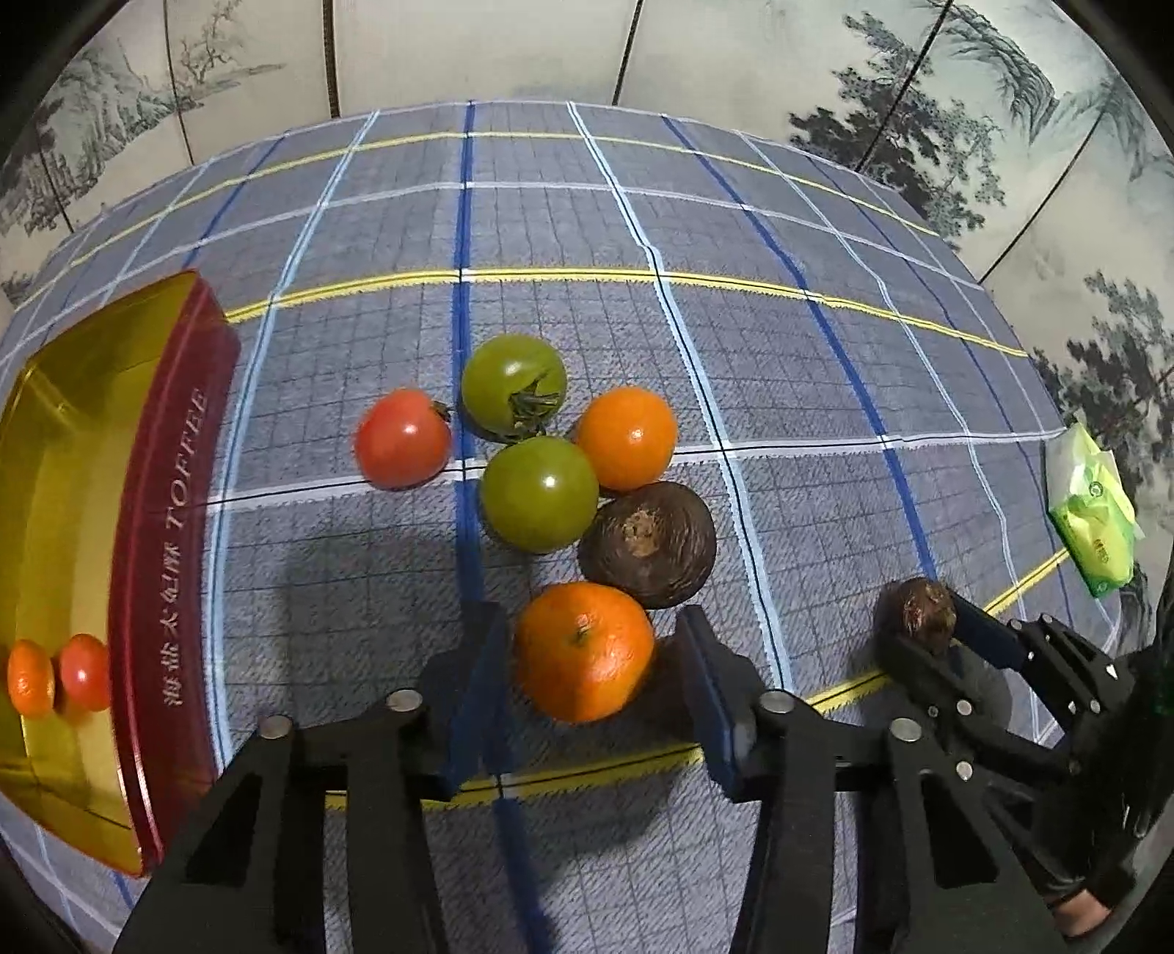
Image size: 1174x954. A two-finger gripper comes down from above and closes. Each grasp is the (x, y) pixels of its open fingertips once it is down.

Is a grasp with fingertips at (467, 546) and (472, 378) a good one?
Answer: No

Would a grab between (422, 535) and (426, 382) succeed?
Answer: Yes

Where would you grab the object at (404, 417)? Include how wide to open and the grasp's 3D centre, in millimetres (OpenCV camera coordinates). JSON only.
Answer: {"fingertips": [[397, 545], [420, 378]], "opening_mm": 68, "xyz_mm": [-64, -16, 150]}

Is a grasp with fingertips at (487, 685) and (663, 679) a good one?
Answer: Yes

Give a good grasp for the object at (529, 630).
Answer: [[480, 642], [671, 647]]

